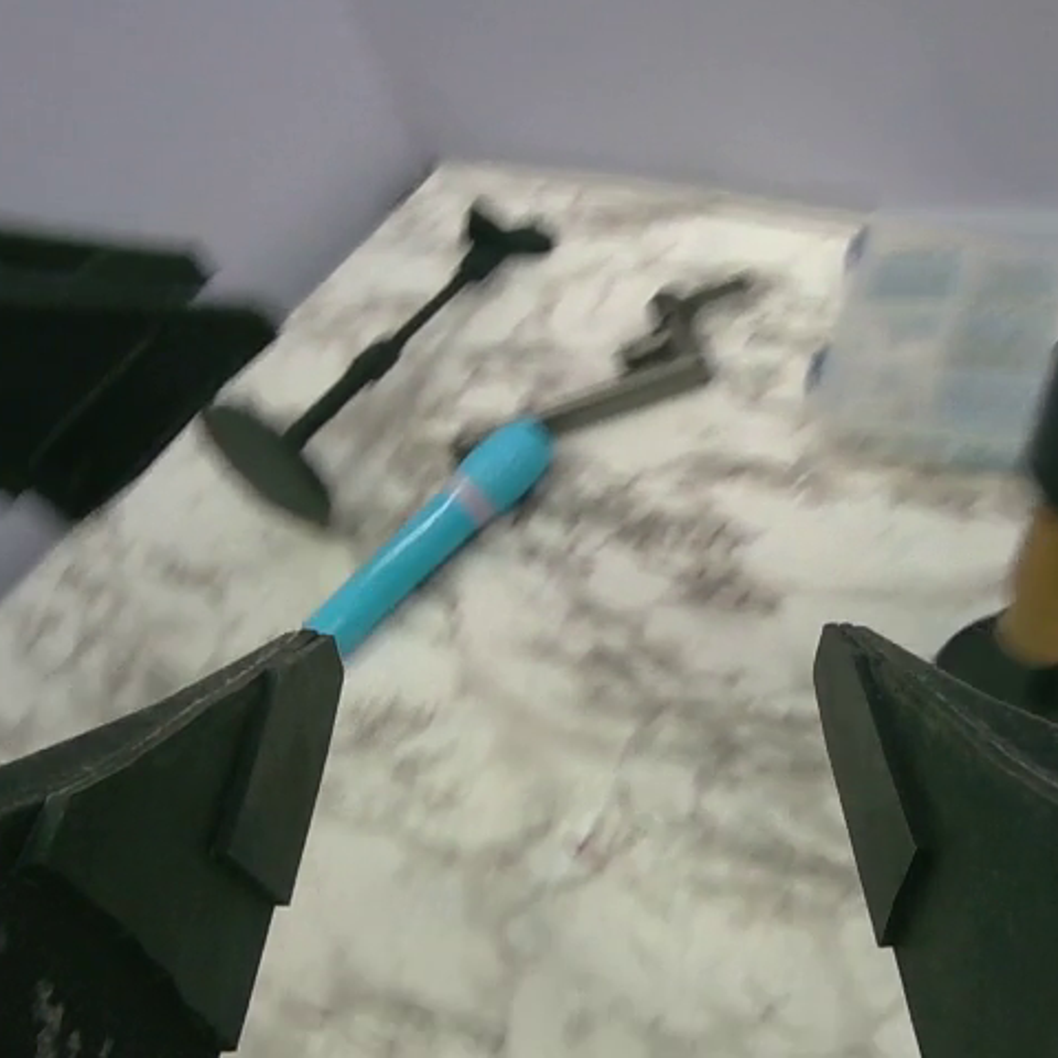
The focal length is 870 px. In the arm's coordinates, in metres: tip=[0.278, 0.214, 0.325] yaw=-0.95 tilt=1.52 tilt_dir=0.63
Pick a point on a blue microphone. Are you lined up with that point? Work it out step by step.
Blue microphone: pixel (497, 474)
Going straight down, the gripper lands at: (767, 980)
Gap right in the picture ≈ -0.136 m
Gap up in the picture ≈ 0.299 m
Picture right, in the arm's axes = (cos(yaw), sin(yaw)) = (cos(-0.95), sin(-0.95)) = (0.582, -0.813)
Picture up, in the arm's axes = (-sin(yaw), cos(yaw)) = (0.813, 0.582)
Move = gap right × picture right + gap up × picture up = -0.136 × (0.582, -0.813) + 0.299 × (0.813, 0.582) = (0.164, 0.285) m
Target = tip + move = (0.278, 0.214) + (0.164, 0.285) = (0.442, 0.499) m
Distance to move = √(0.164² + 0.285²) = 0.329 m
Lined up (within 0.02 m)? 0.329 ≥ 0.02, so no
